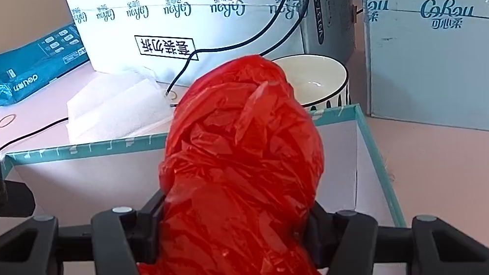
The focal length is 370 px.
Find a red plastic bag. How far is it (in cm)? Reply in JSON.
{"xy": [243, 164], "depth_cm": 10.6}
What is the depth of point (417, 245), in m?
0.07
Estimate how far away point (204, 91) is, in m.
0.13
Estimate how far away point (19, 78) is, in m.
0.67
